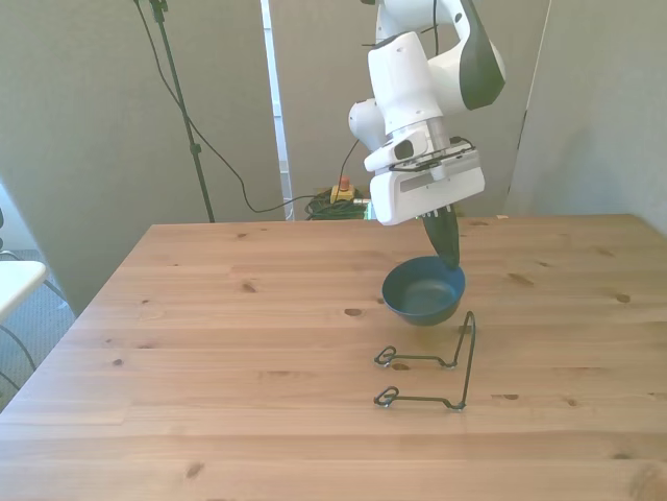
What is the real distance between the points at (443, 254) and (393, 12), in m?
0.45
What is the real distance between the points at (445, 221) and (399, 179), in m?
0.11
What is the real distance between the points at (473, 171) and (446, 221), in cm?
9.5
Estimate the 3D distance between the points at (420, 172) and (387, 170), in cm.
6.1
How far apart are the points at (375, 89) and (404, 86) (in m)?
0.05
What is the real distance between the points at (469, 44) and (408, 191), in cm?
23.9
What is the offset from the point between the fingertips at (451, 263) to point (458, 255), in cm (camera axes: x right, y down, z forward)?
0.7, -1.3, -0.8
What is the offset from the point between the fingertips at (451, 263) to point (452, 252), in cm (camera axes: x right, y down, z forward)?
-0.1, -1.8, -0.9
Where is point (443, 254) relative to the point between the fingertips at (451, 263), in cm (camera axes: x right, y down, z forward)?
-1.6, -1.5, -0.9
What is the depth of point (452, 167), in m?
0.63
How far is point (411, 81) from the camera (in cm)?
56.4
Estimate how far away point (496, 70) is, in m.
0.59
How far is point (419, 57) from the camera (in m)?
0.57
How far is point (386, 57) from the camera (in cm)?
56.7
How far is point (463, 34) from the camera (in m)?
0.63
